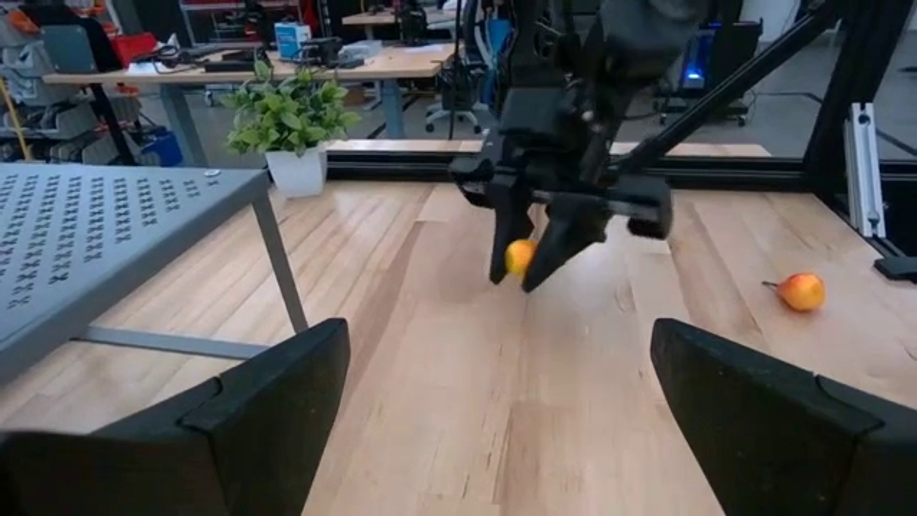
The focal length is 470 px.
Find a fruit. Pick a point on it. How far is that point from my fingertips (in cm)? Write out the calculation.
Where the fingertips would meet: pixel (505, 343), depth ≈ 11.0 cm
Fruit: pixel (520, 251), depth ≈ 34.6 cm
Ahead = object depth - fingertip depth = 34.6 - 11.0 = 23.6 cm
Right of the fingertips ≈ 3.3 cm
Down from the fingertips ≈ -2.7 cm
Total distance = √(ahead² + right² + down²) = √(23.6² + 3.3² + (-2.7)²) = 24.0 cm
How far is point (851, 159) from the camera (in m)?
0.508
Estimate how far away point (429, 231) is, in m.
0.532
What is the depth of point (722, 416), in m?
0.083
